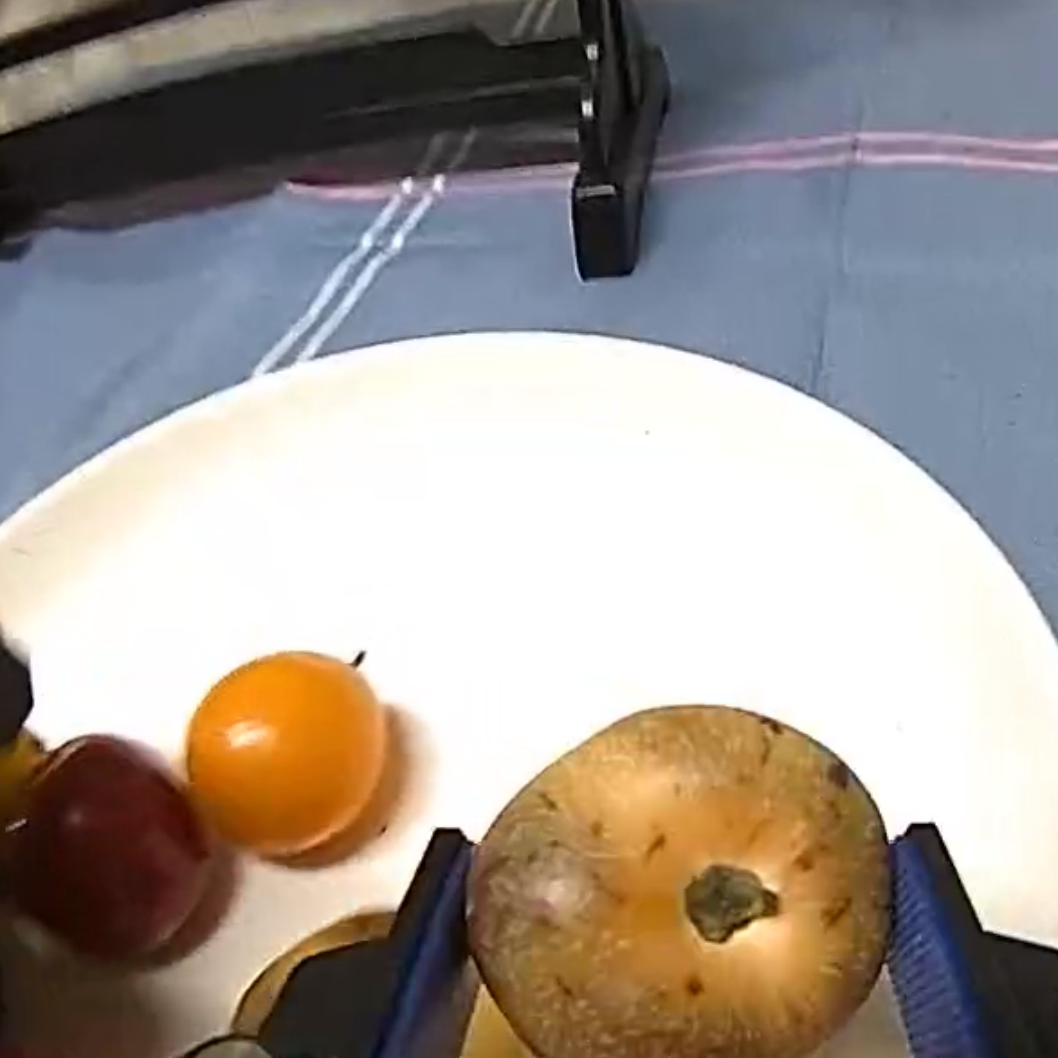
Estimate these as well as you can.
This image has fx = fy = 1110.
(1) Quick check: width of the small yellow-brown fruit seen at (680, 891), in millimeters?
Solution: 43 mm.
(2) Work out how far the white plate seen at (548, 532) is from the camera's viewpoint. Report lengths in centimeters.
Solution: 23.5 cm.
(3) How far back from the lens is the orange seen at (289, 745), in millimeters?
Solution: 178 mm.
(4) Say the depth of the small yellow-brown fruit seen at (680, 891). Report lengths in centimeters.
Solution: 10.1 cm.
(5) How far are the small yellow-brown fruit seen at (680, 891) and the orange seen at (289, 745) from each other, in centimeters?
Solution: 10.2 cm.
